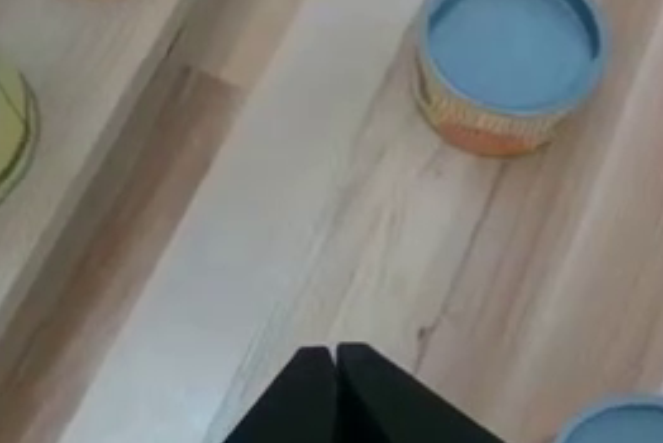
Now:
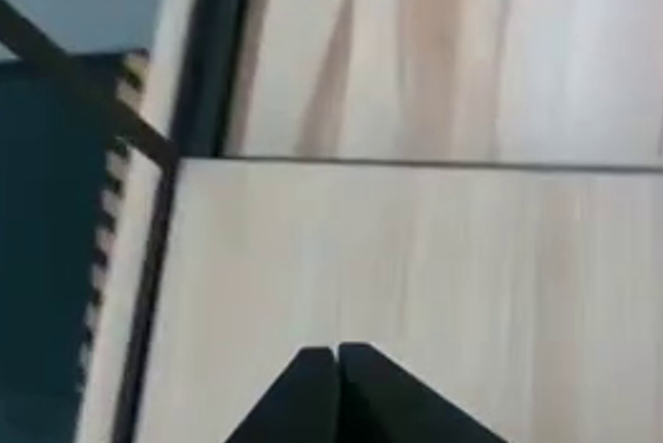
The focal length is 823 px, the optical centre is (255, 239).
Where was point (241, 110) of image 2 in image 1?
out of view
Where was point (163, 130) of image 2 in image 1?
out of view
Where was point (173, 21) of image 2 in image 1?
out of view
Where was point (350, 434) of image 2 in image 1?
on the gripper
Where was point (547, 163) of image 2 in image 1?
out of view
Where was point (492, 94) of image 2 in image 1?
out of view
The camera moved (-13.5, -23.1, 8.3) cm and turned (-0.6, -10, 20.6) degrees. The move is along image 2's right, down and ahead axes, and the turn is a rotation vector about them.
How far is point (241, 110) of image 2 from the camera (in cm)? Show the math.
Same point in image 1: out of view, so can't triangulate
Depth by eye ≈ 36.3 cm
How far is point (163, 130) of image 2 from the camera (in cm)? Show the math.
Same point in image 1: out of view, so can't triangulate
Depth by eye ≈ 35.1 cm
